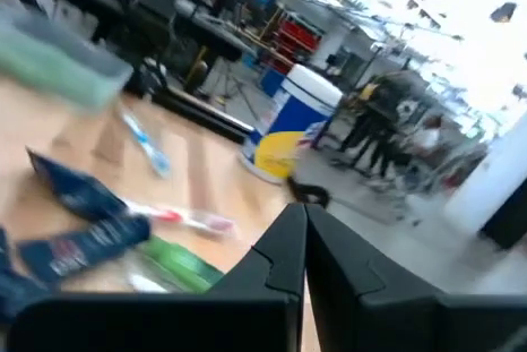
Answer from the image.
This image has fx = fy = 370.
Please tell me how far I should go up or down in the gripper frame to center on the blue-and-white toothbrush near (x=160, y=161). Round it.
It's 5 inches down in the gripper's frame.
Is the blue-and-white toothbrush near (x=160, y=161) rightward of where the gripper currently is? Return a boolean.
false
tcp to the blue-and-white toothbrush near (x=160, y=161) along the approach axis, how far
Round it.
The blue-and-white toothbrush near (x=160, y=161): 15 inches.
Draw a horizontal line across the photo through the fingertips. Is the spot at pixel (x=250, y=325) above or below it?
In the photo, the spot at pixel (x=250, y=325) is below the fingertips.
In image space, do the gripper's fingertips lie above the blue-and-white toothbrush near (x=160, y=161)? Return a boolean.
False.
